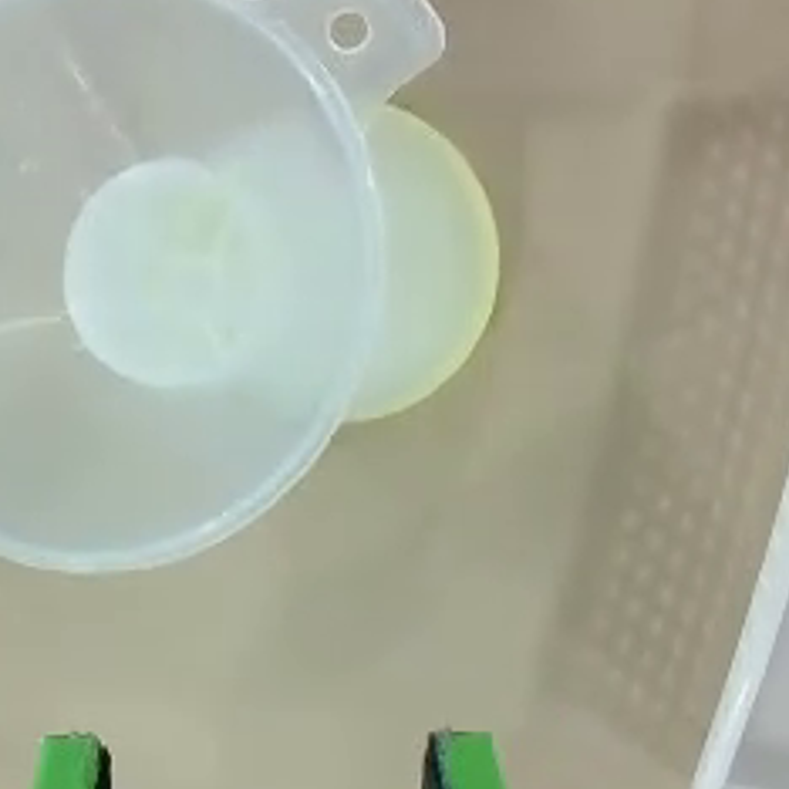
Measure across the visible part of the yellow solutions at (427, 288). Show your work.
Real size ≈ 8.4 cm
Edges: (421, 400), (437, 131)
Apparent size = √((437 − 421)² + (400 − 131)²) = 269 px
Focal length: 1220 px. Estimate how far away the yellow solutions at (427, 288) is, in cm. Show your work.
Depth = focal length × real size ÷ apparent size = 1220 × 8.4 ÷ 269 = 38.1 cm
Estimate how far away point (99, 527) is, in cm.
20.1
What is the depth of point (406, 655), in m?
0.418
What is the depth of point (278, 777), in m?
0.443
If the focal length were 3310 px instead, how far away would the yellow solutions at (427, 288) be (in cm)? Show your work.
Depth = focal length × real size ÷ apparent size = 3310 × 8.4 ÷ 269 = 103.4 cm
